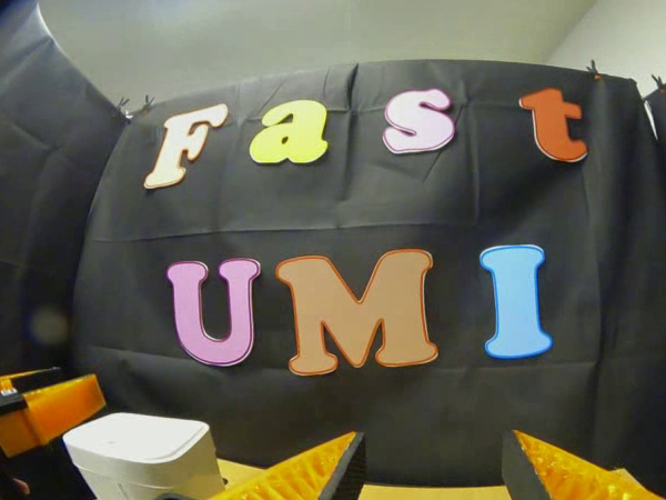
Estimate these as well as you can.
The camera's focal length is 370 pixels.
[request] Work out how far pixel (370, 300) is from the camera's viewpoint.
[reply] About 80.0 centimeters
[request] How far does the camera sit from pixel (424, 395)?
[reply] About 72.1 centimeters
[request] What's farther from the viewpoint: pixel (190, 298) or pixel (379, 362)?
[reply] Pixel (190, 298)
